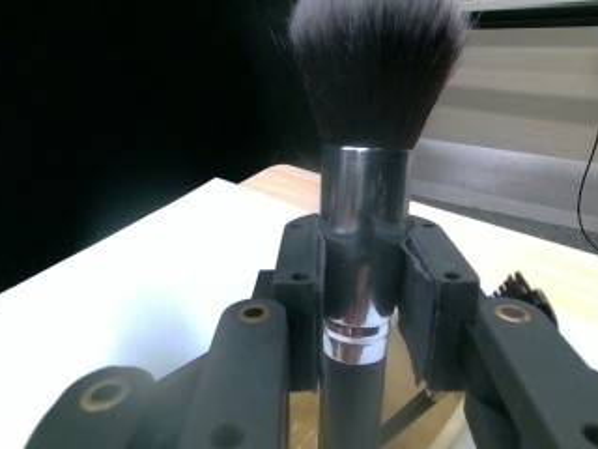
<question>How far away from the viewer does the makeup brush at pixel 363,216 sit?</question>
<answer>roughly 78 mm</answer>
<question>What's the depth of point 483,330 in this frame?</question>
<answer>roughly 65 mm</answer>
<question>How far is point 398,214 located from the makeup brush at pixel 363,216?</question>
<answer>roughly 7 mm</answer>
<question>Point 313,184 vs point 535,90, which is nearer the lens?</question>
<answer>point 313,184</answer>
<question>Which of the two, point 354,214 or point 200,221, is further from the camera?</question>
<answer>point 200,221</answer>
